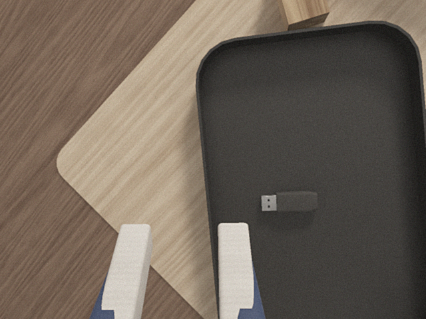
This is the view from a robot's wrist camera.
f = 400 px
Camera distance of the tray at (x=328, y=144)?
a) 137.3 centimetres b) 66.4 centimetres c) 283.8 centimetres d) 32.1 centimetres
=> d)
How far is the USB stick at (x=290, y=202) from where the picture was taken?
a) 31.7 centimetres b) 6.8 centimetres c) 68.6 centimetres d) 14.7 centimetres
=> a)
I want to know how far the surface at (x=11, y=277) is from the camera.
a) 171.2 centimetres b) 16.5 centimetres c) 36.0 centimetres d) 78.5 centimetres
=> c)
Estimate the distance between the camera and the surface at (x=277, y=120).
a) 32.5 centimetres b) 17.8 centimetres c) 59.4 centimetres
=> a)
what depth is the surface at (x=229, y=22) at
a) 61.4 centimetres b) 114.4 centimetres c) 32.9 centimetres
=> c)
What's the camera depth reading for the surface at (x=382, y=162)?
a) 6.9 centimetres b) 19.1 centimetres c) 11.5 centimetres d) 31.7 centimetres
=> d)
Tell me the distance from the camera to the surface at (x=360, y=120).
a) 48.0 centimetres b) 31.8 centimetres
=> b)
